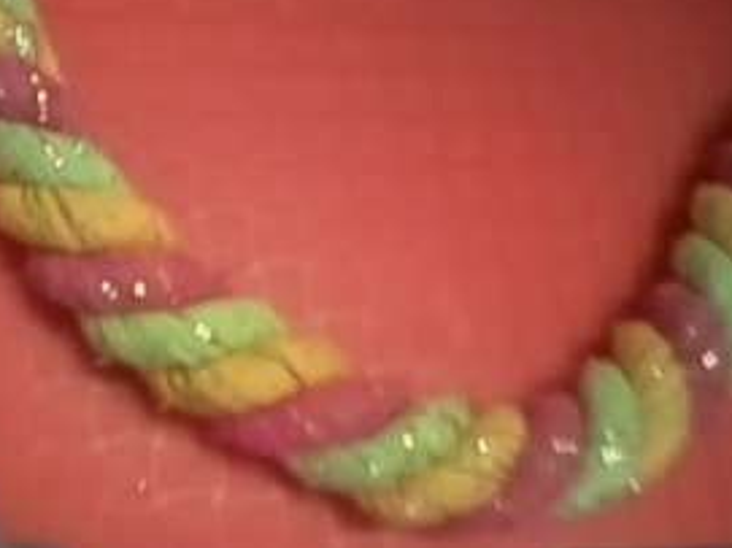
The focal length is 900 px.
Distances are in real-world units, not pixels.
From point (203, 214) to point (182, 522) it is 4.5 cm.
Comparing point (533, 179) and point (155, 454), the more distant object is point (533, 179).
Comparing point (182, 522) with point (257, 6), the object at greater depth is point (257, 6).
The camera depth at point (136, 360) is 11.3 cm.
